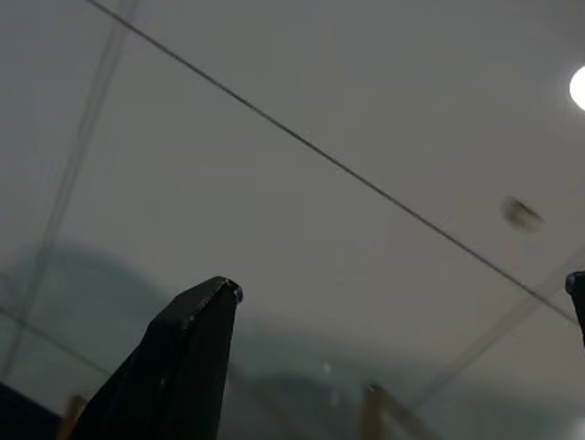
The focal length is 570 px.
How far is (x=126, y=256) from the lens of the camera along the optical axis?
0.875m

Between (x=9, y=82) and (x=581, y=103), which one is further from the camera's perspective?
(x=9, y=82)

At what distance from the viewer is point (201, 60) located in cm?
68.7

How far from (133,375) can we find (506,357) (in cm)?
79.4

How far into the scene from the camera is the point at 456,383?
0.827 m

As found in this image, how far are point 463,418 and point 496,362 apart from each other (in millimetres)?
124

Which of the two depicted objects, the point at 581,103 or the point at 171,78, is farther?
the point at 171,78

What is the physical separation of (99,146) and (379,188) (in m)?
0.385

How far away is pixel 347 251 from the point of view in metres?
0.768

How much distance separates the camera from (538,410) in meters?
0.812

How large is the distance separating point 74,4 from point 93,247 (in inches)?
13.84

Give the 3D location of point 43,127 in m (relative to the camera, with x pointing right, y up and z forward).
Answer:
(-0.338, 0.128, 0.813)

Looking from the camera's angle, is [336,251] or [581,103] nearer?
[581,103]

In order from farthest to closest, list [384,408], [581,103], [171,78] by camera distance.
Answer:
[384,408] → [171,78] → [581,103]

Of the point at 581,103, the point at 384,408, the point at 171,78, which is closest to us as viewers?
the point at 581,103

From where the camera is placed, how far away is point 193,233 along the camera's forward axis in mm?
823

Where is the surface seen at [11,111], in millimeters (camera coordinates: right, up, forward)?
(-382, 149, 818)

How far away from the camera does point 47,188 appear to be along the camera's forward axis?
85.8cm

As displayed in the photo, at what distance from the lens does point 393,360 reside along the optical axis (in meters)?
0.837

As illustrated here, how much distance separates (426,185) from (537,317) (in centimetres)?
24.4

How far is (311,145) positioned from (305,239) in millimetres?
138

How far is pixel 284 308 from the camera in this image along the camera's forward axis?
84.2 cm

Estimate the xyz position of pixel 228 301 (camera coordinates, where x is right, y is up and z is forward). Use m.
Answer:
(-0.012, -0.015, 0.109)
